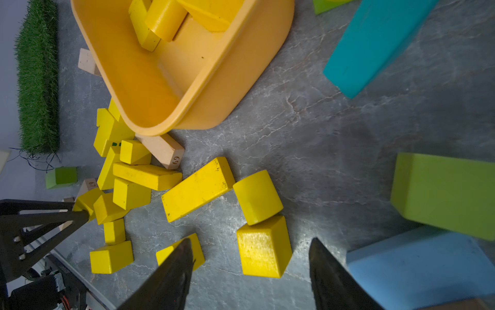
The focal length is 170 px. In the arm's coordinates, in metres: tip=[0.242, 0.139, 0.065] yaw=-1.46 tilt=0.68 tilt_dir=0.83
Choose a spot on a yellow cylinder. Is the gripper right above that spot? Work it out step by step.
Yellow cylinder: at (257, 199)
Spot straight below the gripper: (268, 231)
Gap right in the picture ~ -0.009 m
Gap up in the picture ~ 0.019 m
Picture right, in the arm's axes = (cos(yaw), sin(yaw)) = (cos(-1.46), sin(-1.46)) = (0.111, -0.994)
Picture up, in the arm's axes = (-sin(yaw), cos(yaw)) = (0.994, 0.111)
Move = gap right * picture right + gap up * picture up = -0.009 * (0.111, -0.994) + 0.019 * (0.994, 0.111) = (0.018, 0.011) m
Goal = tip + move = (0.242, 0.139) + (0.018, 0.011) = (0.260, 0.150) m
Length of the move = sqrt(0.018**2 + 0.011**2) = 0.021 m
Lined up (within 0.02 m)? 0.021 >= 0.02, so no
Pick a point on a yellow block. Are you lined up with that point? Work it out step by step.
Yellow block: at (263, 247)
Spot straight below the gripper: (268, 231)
Gap right in the picture ~ -0.003 m
Gap up in the picture ~ -0.010 m
Picture right, in the arm's axes = (cos(yaw), sin(yaw)) = (cos(-1.46), sin(-1.46)) = (0.111, -0.994)
Picture up, in the arm's axes = (-sin(yaw), cos(yaw)) = (0.994, 0.111)
Move = gap right * picture right + gap up * picture up = -0.003 * (0.111, -0.994) + (-0.010) * (0.994, 0.111) = (-0.010, 0.002) m
Goal = tip + move = (0.242, 0.139) + (-0.010, 0.002) = (0.232, 0.141) m
Length of the move = sqrt((-0.010)**2 + 0.002**2) = 0.010 m
Lined up (within 0.02 m)? 0.010 < 0.02, so yes
